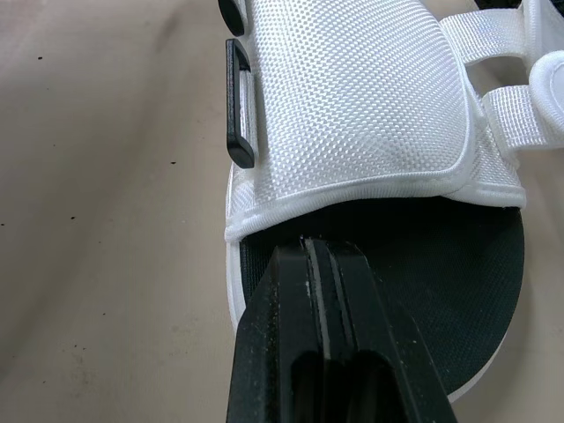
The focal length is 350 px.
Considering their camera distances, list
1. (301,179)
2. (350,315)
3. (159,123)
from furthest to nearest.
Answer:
1. (159,123)
2. (301,179)
3. (350,315)

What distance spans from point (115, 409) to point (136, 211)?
72 mm

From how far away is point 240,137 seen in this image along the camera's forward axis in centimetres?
8.8

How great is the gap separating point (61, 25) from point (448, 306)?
25.0cm

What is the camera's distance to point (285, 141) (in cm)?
9.4

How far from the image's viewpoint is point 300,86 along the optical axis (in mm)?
99

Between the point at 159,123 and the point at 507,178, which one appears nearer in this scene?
the point at 507,178

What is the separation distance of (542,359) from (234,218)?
11.3 cm

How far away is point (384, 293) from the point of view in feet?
0.212

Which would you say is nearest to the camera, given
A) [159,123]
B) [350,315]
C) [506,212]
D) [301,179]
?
[350,315]

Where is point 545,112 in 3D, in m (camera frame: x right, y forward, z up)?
(0.076, 0.098, 0.028)

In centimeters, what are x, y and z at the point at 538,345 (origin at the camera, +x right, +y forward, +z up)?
(8.8, 11.6, -4.6)

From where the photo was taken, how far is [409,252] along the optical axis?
0.107 meters

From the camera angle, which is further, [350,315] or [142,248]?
[142,248]

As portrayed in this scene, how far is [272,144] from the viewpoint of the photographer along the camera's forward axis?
9.5 centimetres

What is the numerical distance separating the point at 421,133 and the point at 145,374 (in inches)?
4.51

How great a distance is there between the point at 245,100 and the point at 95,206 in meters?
0.085

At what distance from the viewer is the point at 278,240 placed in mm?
99

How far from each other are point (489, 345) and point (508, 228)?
4.4 cm

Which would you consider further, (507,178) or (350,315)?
(507,178)

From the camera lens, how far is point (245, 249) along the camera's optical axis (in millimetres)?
98

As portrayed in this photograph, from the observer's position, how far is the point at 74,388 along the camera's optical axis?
0.108 meters

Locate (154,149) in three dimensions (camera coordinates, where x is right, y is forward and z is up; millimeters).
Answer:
(-59, 160, 29)
